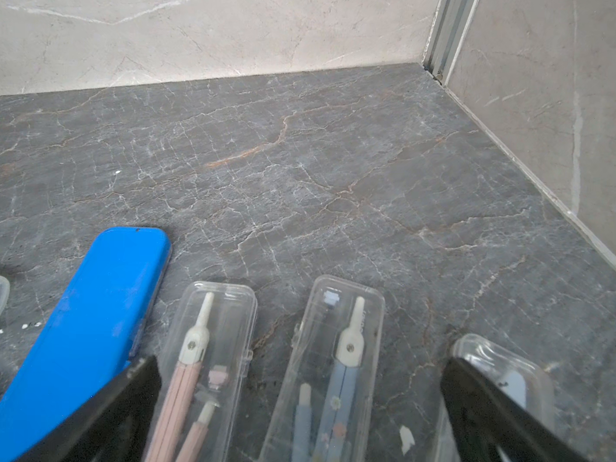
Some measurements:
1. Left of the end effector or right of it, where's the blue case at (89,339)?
left
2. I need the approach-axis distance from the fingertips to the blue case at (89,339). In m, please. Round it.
approx. 0.05 m
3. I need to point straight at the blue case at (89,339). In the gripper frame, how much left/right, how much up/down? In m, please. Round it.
0.12 m to the left, then 0.05 m down
